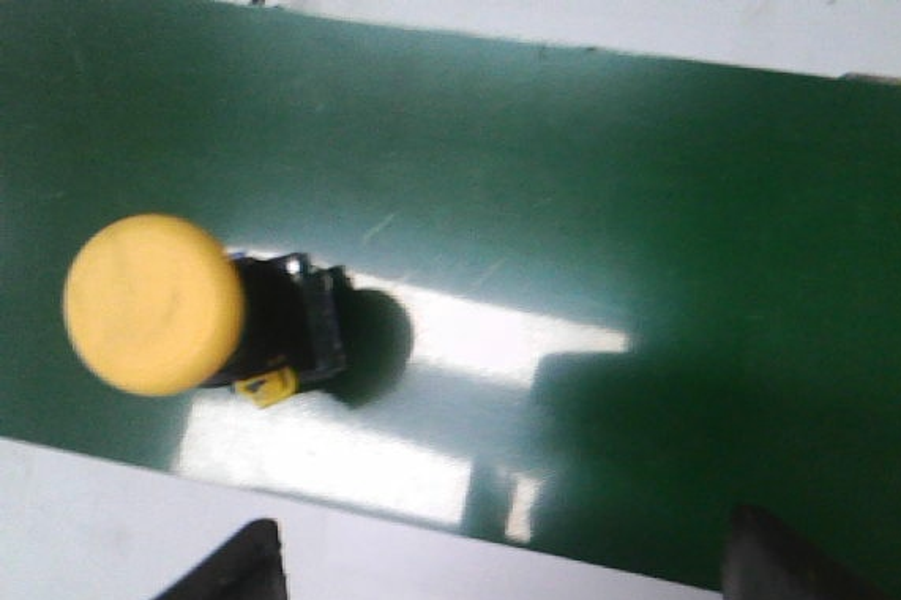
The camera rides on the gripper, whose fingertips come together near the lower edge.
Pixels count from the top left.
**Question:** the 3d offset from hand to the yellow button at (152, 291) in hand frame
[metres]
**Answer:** 0.071 left; 0.030 up; 0.048 forward

